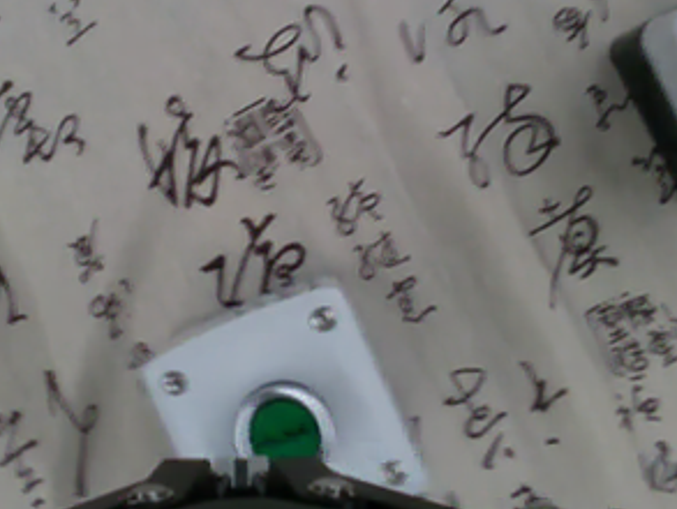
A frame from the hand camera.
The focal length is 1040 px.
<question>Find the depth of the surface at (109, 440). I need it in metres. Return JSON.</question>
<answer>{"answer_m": 0.308}</answer>
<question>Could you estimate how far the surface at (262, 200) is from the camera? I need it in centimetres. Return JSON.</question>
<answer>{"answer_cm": 30.4}</answer>
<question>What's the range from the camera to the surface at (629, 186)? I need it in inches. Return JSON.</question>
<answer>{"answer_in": 12.1}</answer>
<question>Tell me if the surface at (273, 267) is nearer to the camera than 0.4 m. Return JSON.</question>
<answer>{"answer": true}</answer>
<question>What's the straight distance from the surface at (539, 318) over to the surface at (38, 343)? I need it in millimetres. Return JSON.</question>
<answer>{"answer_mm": 147}</answer>
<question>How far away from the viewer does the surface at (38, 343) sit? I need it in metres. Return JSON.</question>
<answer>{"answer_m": 0.305}</answer>
